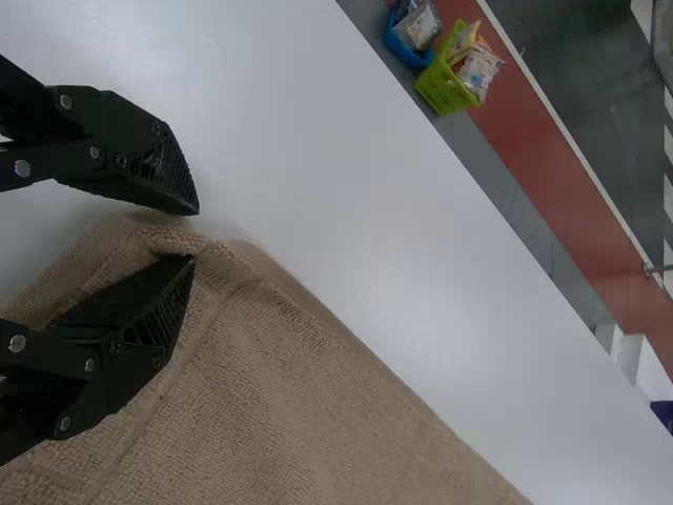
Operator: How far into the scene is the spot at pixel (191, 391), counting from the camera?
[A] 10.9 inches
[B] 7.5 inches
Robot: B
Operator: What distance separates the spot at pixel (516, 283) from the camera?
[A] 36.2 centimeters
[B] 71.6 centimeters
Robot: A
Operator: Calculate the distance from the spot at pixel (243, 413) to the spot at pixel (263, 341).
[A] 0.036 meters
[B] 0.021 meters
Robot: A
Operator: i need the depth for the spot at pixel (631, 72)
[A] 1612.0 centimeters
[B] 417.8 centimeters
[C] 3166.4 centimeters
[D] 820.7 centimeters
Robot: B
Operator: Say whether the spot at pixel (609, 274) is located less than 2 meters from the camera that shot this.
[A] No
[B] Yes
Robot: A
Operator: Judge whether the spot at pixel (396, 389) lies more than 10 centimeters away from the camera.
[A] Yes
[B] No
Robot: A
